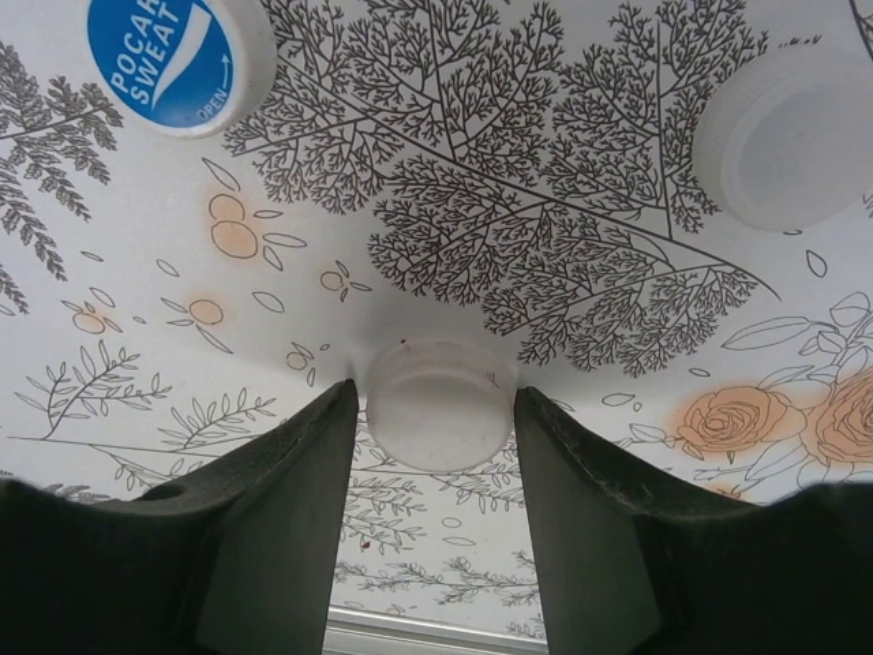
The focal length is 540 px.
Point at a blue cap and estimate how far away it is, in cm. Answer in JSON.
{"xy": [171, 55], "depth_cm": 9.0}
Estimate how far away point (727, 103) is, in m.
0.103
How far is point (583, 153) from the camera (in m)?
0.111
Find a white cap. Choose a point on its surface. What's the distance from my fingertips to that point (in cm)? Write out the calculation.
Where the fingertips would meet: at (432, 394), depth ≈ 14.9 cm
White cap: at (439, 410), depth ≈ 13.6 cm
Ahead = object depth - fingertip depth = 13.6 - 14.9 = -1.3 cm
Right of the fingertips ≈ 0.2 cm
Down from the fingertips ≈ 0.2 cm
Distance = sqrt(ahead^2 + right^2 + down^2) = sqrt((-1.3)^2 + 0.2^2 + 0.2^2) = 1.3 cm
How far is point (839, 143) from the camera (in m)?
0.105
